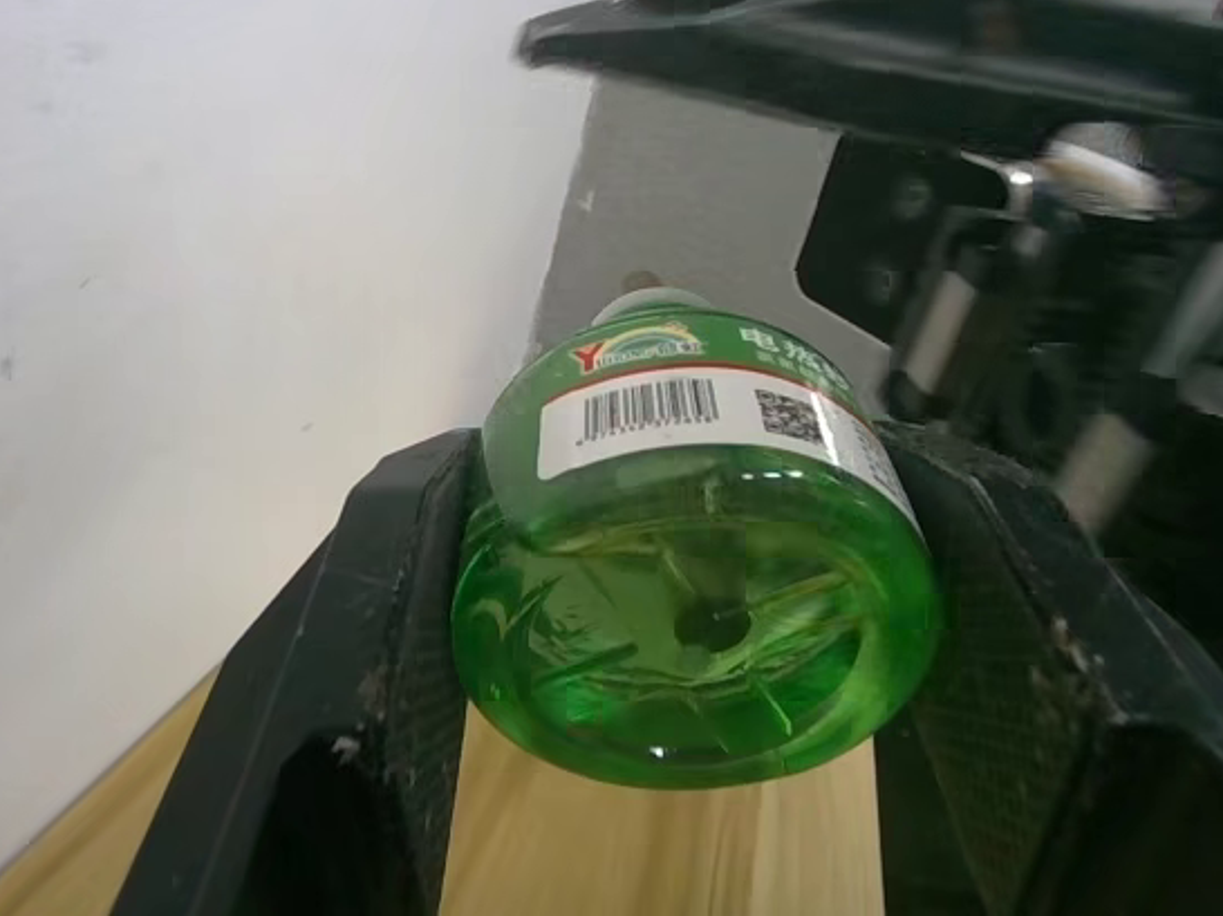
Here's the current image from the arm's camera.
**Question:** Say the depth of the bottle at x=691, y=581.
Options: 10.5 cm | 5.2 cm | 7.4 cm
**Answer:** 7.4 cm

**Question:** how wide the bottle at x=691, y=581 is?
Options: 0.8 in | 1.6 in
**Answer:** 1.6 in

